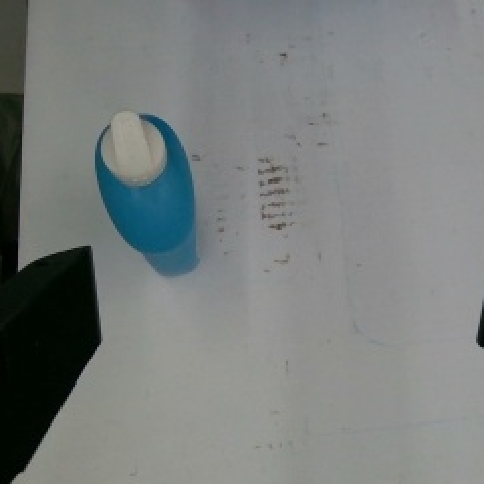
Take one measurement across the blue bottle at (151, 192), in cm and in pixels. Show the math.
Physical span ≈ 4.9 cm
Edge pixels: (105, 204), (190, 183)
Span in pixels = √((190 − 105)² + (204 − 183)²) = 88 px
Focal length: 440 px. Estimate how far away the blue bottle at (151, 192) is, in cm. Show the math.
Distance = focal length × physical span / span in pixels = 440 × 4.9 / 88 = 24.5 cm
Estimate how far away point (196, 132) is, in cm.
43.0
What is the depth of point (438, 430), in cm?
39.4
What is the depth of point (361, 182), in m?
0.433
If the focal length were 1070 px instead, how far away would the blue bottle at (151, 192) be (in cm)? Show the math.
Distance = focal length × physical span / span in pixels = 1070 × 4.9 / 88 = 59.6 cm
